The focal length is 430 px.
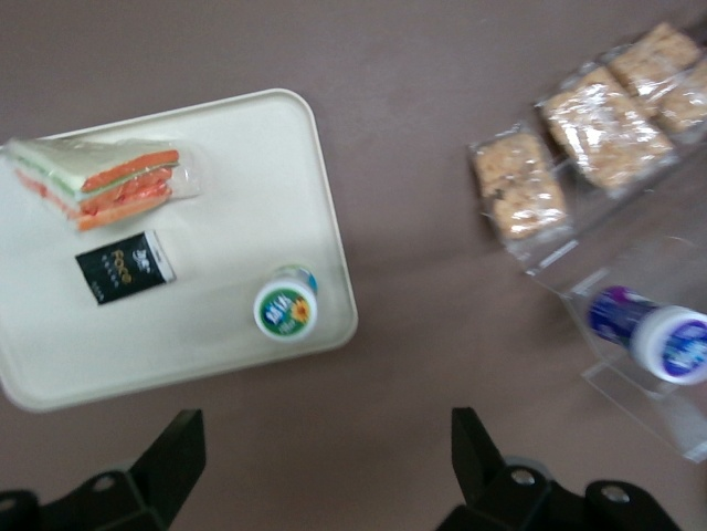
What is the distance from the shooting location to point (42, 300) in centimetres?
43.4

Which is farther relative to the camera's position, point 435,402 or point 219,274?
point 435,402

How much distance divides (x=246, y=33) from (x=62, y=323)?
0.348m

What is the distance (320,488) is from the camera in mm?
499

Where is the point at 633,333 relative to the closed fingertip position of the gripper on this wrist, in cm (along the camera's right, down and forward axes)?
(21.6, -0.3, 16.1)

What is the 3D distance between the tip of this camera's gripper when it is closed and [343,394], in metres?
0.334

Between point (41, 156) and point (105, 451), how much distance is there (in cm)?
32.7

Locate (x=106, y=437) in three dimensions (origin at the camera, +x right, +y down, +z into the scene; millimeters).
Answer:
(-281, 191, 470)

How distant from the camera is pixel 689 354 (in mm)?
301

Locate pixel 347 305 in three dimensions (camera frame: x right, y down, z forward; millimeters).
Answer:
(-12, 42, 454)

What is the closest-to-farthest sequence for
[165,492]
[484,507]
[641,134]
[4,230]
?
[484,507] < [165,492] < [641,134] < [4,230]

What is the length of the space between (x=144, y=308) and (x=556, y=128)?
452 millimetres

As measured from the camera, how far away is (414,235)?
1.460 feet

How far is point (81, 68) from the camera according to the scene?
15.51 inches

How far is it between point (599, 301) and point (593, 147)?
147mm

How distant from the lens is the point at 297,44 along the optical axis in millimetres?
401

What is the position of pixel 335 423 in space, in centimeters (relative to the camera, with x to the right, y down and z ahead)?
(-2.6, 17.8, 48.3)

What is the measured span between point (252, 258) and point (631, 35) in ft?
1.439

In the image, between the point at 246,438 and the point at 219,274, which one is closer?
the point at 219,274

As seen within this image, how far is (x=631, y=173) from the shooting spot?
0.393 meters

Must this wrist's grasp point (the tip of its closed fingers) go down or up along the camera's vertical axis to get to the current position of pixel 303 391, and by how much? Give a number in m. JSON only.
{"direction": "down", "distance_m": 0.085}

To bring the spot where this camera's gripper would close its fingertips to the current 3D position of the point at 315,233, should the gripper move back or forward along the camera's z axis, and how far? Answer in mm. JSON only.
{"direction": "forward", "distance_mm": 282}

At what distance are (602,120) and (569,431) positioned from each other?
1.156 ft

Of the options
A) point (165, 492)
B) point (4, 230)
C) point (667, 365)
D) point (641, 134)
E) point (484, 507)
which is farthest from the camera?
point (4, 230)

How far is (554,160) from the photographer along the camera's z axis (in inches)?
17.04

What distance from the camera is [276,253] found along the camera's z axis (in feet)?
1.441

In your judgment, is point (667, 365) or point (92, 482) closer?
point (92, 482)
